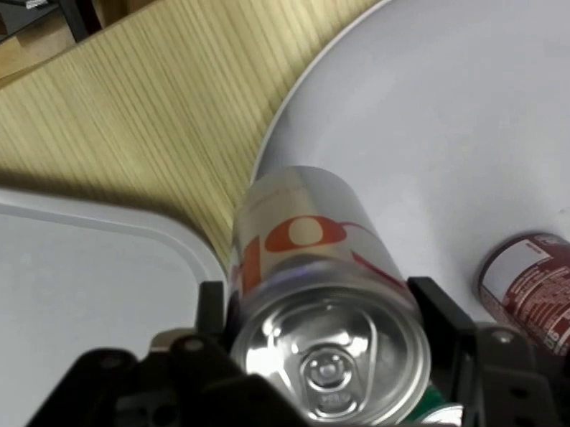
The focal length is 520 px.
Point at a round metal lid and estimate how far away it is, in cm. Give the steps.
Position in the image: (334, 343)
Endpoints: (276, 302), (414, 405)
Size in the image = √((414 − 276)² + (405 − 302)²) = 172 px
Real size ≈ 4.8 cm
Depth = focal length × real size ÷ size in the image = 520 × 4.8 ÷ 172 = 14.5 cm
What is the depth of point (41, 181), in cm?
29.8
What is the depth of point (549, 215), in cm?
29.1
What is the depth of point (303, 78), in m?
0.257
